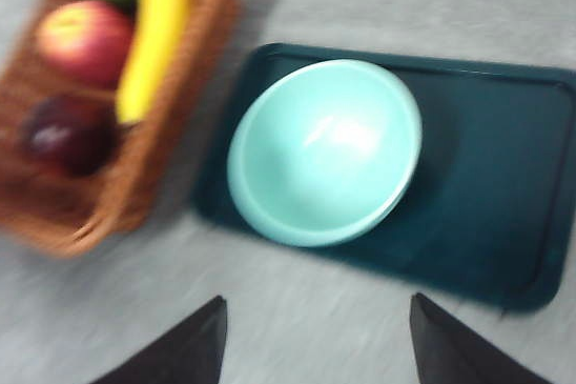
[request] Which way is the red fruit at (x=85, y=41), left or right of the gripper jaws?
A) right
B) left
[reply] B)
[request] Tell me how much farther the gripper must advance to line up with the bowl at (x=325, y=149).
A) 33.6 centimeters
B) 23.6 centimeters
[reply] B)
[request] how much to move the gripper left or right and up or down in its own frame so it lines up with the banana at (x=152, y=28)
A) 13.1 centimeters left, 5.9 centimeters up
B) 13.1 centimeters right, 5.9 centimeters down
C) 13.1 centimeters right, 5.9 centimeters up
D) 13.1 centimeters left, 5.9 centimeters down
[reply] A)
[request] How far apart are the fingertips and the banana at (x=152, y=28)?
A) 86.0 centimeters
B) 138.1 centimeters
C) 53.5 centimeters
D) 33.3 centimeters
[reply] D)
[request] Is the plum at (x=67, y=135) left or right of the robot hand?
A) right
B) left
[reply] B)
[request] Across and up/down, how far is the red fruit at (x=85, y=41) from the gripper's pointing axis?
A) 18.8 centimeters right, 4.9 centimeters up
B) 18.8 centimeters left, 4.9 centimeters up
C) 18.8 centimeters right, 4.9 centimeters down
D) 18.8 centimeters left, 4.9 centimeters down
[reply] B)
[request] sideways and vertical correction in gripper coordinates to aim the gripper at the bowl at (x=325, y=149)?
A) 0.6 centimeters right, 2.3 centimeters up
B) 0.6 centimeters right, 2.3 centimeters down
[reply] B)
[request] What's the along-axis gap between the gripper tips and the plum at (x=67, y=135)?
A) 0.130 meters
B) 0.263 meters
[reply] B)
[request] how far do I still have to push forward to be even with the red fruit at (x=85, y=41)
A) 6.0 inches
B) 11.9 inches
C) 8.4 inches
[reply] B)
